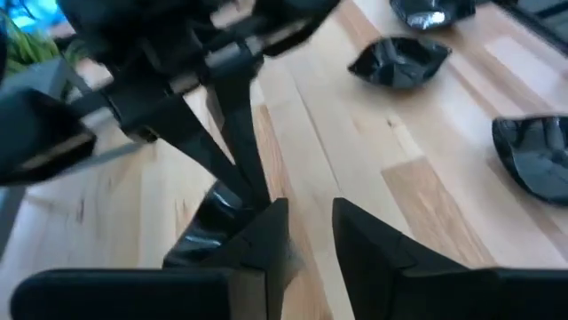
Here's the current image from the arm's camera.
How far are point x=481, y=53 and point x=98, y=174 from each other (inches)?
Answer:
19.2 in.
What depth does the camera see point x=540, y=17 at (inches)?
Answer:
12.8 in.
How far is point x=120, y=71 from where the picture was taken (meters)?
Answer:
0.130 m.
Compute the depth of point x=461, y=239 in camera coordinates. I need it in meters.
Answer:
0.230 m.
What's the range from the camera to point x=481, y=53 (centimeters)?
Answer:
32.3 cm.
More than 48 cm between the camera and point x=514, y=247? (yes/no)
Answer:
No.
